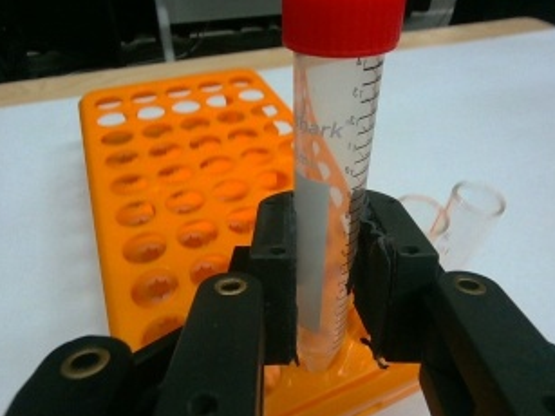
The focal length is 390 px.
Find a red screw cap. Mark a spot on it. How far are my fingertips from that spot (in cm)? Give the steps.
Where the fingertips would meet: pixel (323, 238), depth ≈ 11.4 cm
Red screw cap: pixel (335, 26), depth ≈ 5.9 cm
Forward = object depth − fingertip depth = 5.9 − 11.4 = -5.5 cm
Right of the fingertips ≈ -0.3 cm
Down from the fingertips ≈ -3.5 cm
Distance = √(forward² + right² + down²) = √((-5.5)² + (-0.3)² + (-3.5)²) = 6.5 cm
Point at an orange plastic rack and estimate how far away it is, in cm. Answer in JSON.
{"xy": [187, 134], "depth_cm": 23.2}
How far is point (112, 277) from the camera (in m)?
0.155
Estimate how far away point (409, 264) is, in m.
0.075
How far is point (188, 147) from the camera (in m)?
0.223
